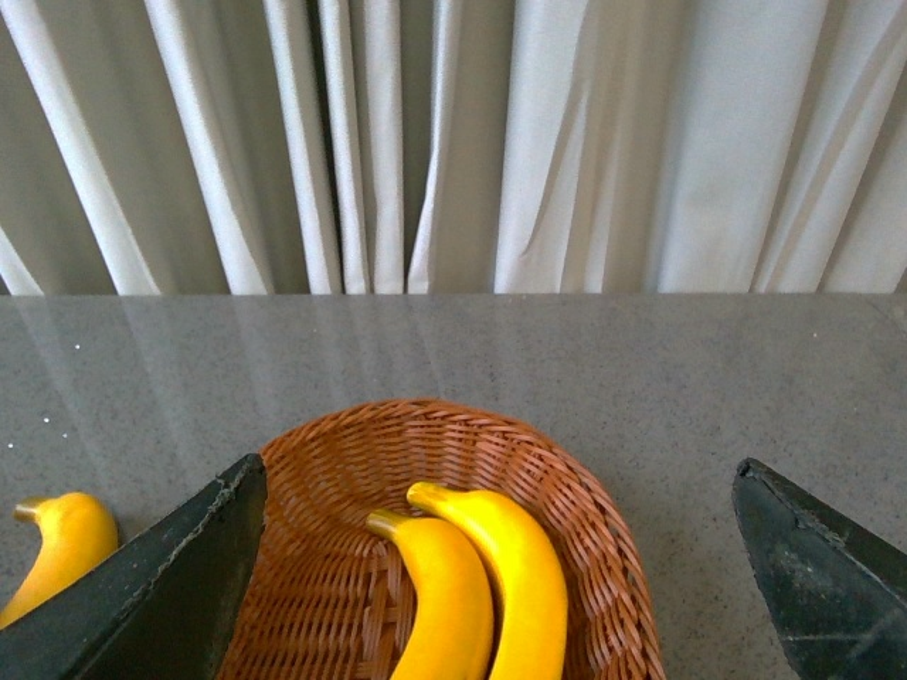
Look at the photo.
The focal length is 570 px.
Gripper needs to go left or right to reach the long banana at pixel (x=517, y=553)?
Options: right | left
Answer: right
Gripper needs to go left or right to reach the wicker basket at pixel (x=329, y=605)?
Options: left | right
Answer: left
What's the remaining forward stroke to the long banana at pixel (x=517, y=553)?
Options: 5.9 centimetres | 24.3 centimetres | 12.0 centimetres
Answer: 12.0 centimetres
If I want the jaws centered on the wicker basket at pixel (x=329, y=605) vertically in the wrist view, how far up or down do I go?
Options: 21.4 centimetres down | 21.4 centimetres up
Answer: 21.4 centimetres down
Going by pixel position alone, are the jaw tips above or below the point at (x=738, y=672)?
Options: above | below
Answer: above
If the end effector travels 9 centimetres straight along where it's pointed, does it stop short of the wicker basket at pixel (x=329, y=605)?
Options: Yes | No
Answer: Yes
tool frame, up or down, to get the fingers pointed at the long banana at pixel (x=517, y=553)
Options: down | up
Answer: down
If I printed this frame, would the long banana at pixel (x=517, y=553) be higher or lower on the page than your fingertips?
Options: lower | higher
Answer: lower
